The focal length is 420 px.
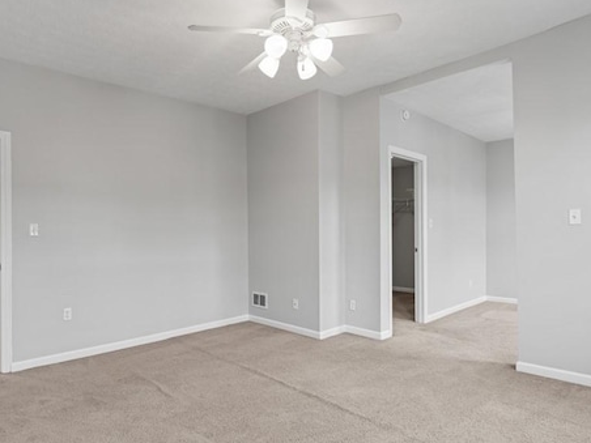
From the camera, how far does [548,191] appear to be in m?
3.34

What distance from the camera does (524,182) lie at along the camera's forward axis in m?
3.46

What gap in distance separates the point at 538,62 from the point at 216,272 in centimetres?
371

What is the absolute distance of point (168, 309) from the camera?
4.49 meters

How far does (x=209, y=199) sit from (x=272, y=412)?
2.84m

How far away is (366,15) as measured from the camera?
9.67ft

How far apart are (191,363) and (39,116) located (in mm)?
2558

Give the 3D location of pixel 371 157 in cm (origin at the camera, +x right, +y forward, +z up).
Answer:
(80, 456, 68)

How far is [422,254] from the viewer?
5253 millimetres

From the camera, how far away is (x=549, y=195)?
3.33m

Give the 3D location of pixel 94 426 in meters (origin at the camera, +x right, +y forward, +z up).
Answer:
(-1.20, 2.42, -1.23)

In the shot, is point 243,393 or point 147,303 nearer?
point 243,393

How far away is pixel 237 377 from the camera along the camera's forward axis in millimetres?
3289

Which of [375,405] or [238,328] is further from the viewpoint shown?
[238,328]

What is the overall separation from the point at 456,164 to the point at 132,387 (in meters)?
5.08

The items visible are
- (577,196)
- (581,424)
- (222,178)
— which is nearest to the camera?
(581,424)

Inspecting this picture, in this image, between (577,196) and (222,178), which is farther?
(222,178)

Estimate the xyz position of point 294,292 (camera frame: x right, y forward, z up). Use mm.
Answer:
(-18, 4725, -796)

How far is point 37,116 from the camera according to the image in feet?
11.8

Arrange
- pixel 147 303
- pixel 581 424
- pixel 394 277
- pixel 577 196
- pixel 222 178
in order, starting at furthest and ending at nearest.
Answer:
pixel 394 277 > pixel 222 178 > pixel 147 303 > pixel 577 196 > pixel 581 424

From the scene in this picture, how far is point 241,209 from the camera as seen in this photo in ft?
17.2

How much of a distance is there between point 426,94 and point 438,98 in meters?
0.24

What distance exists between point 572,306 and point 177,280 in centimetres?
362
